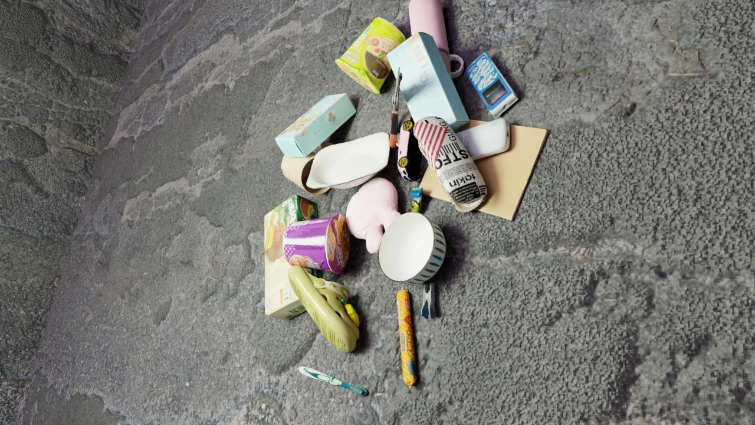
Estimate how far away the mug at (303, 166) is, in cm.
117.0
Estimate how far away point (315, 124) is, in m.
1.127
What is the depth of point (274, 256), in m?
1.093
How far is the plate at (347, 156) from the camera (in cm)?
104.9
